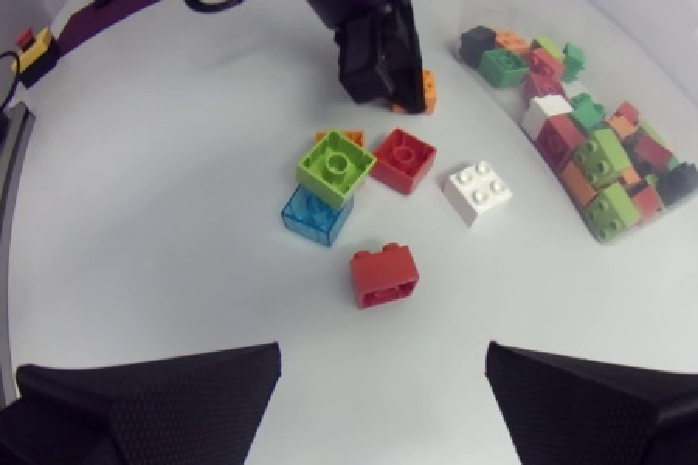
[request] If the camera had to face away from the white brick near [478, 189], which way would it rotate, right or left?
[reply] Left
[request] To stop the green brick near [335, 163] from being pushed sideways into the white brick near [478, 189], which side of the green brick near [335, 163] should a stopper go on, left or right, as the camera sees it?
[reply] Right
